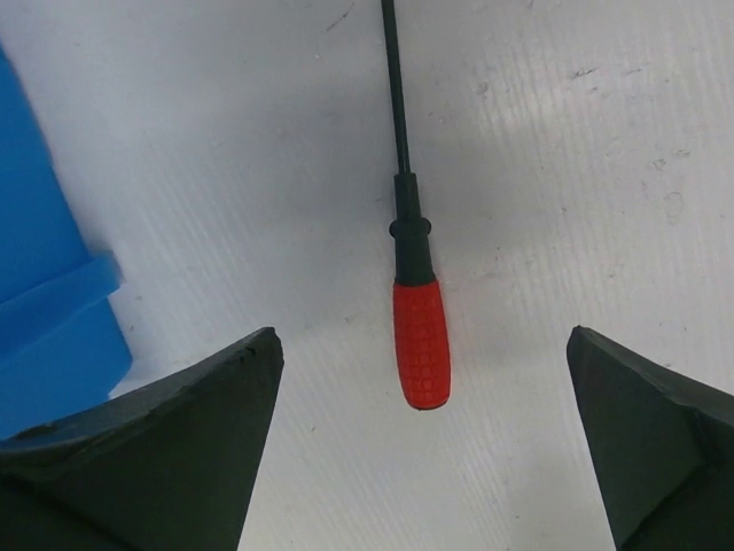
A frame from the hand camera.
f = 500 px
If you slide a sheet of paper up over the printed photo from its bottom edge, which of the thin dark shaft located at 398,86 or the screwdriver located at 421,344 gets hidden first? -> the screwdriver
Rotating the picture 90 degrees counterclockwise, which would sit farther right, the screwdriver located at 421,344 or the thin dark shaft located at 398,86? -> the screwdriver
